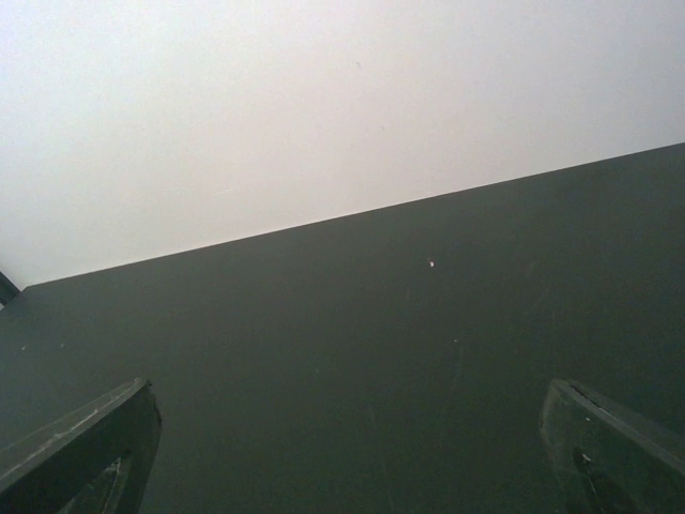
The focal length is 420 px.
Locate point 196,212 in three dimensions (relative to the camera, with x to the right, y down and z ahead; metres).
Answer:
(-0.217, -0.070, 0.641)

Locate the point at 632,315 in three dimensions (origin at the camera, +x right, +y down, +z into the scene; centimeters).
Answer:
(22.2, 4.3, 31.3)

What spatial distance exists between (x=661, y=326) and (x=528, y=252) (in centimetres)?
13.0

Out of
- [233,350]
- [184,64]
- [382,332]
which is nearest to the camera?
[382,332]

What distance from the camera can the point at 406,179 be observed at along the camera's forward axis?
54.4cm

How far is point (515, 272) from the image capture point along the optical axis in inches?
15.41

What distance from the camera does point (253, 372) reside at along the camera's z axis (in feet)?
1.338

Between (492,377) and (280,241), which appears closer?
(492,377)

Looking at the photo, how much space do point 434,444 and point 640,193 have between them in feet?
1.094

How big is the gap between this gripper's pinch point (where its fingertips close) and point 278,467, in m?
0.257

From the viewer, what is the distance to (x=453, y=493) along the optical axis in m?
0.259

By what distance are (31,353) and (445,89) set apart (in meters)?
0.658

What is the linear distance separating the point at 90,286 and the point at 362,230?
49.1cm

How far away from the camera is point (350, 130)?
519 millimetres

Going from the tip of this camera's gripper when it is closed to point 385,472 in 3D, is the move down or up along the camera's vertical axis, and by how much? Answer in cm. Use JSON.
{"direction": "down", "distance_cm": 11.3}

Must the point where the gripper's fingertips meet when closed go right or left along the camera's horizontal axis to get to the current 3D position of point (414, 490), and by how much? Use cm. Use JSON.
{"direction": "right", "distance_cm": 4.7}

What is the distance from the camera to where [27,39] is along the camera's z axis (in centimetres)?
52.3

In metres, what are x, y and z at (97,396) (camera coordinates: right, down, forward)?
(-0.266, 0.153, 0.459)

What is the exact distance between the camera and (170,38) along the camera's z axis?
49.1 cm

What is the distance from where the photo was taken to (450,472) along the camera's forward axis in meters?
0.270

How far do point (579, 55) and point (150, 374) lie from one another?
56.9 centimetres

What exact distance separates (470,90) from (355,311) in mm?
278

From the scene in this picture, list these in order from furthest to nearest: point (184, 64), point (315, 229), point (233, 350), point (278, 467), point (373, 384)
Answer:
point (315, 229)
point (184, 64)
point (233, 350)
point (373, 384)
point (278, 467)

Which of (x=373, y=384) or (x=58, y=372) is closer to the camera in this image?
(x=373, y=384)

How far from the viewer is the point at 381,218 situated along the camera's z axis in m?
0.553

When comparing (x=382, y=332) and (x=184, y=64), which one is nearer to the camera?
(x=382, y=332)

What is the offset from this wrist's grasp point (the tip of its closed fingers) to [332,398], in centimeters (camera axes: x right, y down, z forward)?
(-0.8, 8.4, 25.3)
